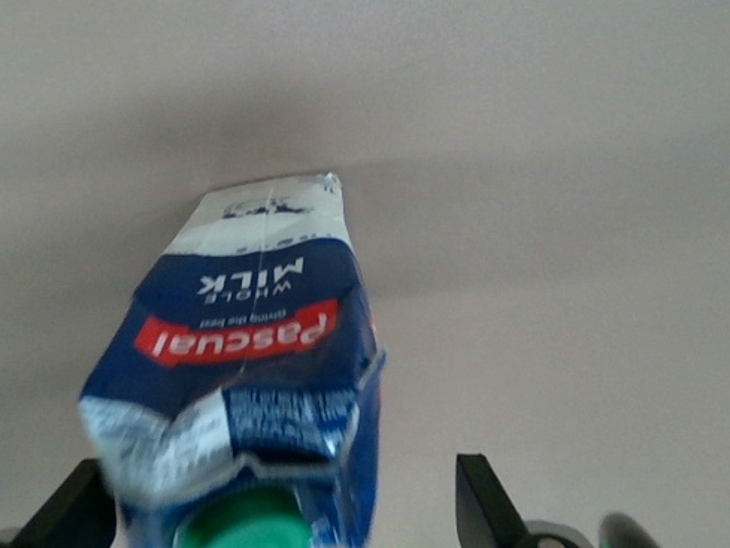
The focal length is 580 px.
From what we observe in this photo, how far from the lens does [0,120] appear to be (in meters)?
0.28

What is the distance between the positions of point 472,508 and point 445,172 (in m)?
0.21

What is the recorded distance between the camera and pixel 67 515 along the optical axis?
119mm

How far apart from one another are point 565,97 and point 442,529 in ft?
1.00

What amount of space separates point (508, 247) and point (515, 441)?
0.14 metres

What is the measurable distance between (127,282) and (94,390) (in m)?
0.19

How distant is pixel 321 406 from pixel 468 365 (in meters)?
0.24

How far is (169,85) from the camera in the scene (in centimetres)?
27.7

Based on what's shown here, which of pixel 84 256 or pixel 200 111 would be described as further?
pixel 84 256

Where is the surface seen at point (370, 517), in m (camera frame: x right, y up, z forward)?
(0.001, -0.065, 0.156)

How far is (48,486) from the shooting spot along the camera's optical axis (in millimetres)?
376

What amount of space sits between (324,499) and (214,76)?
8.46 inches

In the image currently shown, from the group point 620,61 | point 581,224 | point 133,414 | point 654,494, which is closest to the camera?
point 133,414

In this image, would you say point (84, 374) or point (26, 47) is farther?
point (84, 374)

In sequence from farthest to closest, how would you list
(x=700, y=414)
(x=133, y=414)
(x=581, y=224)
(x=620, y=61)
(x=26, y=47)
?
(x=700, y=414) → (x=581, y=224) → (x=620, y=61) → (x=26, y=47) → (x=133, y=414)

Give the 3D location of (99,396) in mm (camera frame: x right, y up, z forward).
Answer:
(-66, -31, 140)

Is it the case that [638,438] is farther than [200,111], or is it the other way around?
[638,438]

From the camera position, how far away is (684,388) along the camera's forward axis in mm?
392

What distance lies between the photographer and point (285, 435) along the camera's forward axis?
135 mm

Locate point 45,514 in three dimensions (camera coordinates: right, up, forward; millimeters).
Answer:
(-67, -50, 117)

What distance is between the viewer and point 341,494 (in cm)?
14.1

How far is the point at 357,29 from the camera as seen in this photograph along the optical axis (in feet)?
0.91

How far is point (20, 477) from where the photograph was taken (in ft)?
1.22
